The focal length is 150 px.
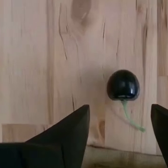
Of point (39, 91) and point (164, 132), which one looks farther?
point (39, 91)

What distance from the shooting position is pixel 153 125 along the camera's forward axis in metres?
0.10

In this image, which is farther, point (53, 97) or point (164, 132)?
point (53, 97)

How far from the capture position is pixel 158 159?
122mm

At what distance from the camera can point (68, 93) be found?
0.13 meters

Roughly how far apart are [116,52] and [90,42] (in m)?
0.02

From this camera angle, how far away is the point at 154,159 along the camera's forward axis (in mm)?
122

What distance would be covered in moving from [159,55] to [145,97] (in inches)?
1.43

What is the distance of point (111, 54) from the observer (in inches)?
4.92

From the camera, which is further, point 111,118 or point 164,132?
point 111,118

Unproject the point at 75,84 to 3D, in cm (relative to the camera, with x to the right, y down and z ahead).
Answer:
(-0.6, 0.1, 13.0)

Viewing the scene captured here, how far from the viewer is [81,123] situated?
3.27 inches

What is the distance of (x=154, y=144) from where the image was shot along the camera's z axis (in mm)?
122

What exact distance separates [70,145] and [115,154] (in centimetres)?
7.5

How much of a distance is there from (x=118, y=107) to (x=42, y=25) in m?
0.09

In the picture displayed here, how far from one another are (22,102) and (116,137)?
85 mm

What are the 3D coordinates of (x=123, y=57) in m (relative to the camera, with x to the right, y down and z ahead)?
(0.033, -0.022, 0.124)

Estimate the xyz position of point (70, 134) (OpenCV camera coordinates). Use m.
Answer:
(-0.006, 0.022, 0.068)

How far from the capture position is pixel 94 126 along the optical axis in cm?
12.9

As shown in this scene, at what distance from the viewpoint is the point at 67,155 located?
65mm

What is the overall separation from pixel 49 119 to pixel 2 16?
9.3cm
